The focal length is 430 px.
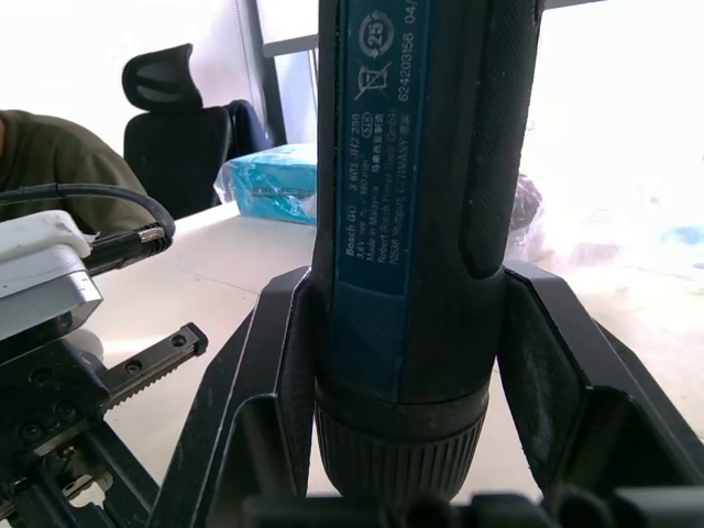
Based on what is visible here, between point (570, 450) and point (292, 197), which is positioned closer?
point (570, 450)

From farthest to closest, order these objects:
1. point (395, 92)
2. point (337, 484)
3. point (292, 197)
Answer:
point (292, 197)
point (337, 484)
point (395, 92)

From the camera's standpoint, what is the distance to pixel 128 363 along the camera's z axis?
0.556ft

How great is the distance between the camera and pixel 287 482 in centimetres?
6.7

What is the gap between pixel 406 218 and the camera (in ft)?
0.216

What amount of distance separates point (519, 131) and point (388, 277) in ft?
0.098

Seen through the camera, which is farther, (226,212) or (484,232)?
(226,212)

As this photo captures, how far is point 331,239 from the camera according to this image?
72 mm

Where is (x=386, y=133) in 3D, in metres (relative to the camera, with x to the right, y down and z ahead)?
(0.005, -0.019, 0.063)

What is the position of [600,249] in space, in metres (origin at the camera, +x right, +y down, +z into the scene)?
(0.226, -0.010, 0.388)

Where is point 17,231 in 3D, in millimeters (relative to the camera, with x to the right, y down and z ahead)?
(-89, -8, 114)

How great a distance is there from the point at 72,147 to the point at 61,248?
97.6 centimetres

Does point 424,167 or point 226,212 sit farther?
point 226,212

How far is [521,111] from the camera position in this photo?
0.210 feet

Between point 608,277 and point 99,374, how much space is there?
37.0cm

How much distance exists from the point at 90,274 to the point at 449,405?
0.394ft

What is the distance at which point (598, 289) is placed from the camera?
345mm

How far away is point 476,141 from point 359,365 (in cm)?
4.3

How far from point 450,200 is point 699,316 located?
0.337 metres

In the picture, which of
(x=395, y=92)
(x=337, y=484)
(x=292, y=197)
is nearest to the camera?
(x=395, y=92)

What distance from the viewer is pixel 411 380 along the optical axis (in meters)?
0.076

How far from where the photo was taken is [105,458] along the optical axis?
142 millimetres

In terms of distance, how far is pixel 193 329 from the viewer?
194 millimetres
